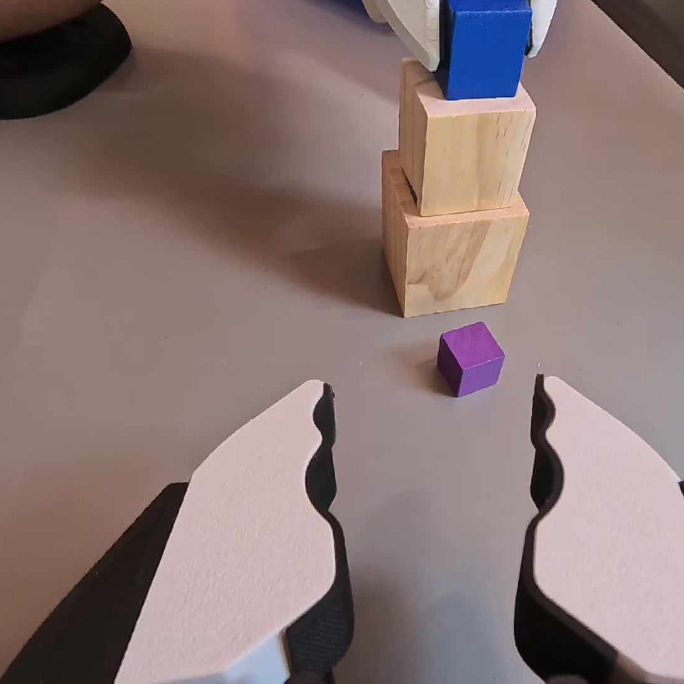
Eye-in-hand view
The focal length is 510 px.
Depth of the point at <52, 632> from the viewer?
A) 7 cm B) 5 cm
A
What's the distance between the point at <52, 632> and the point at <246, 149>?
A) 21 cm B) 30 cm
B
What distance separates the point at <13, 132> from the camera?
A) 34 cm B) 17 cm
A
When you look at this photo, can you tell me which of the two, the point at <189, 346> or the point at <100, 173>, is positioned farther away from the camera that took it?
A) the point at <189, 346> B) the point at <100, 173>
B
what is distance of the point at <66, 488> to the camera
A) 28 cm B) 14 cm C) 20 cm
C
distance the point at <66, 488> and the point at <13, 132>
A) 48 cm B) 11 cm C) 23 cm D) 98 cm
C
